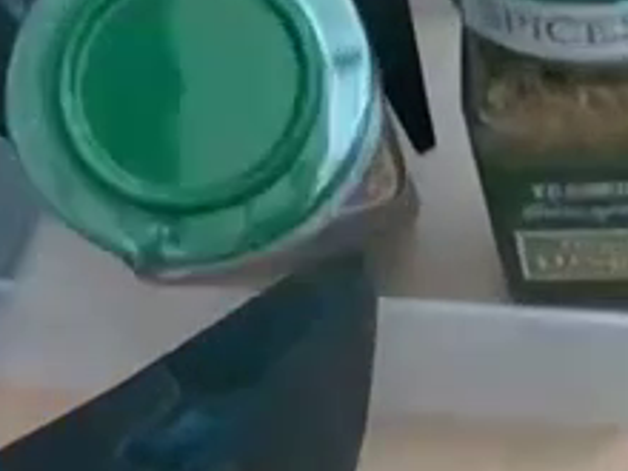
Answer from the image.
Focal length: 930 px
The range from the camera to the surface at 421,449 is one hundred ninety-five millimetres.
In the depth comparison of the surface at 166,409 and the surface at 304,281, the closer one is the surface at 166,409.
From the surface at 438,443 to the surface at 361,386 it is one hundred five millimetres.
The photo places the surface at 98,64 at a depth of one hundred twenty-seven millimetres.
